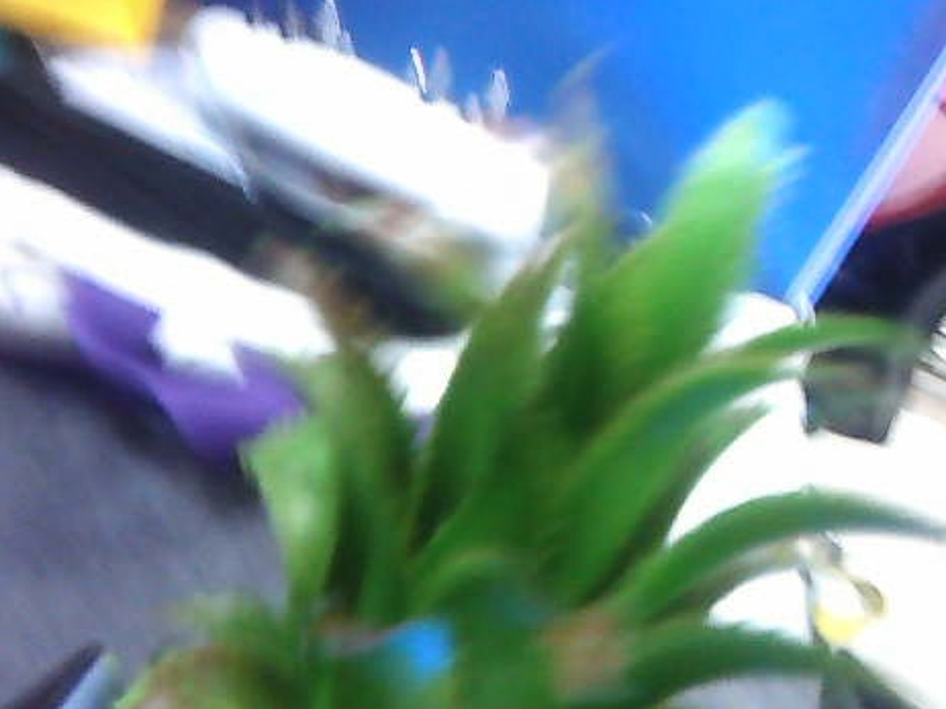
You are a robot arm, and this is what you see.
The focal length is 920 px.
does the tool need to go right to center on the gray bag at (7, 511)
No
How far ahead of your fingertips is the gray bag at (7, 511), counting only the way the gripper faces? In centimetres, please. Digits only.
13.3
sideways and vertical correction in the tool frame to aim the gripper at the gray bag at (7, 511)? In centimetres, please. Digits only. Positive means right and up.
[-14.6, -10.3]
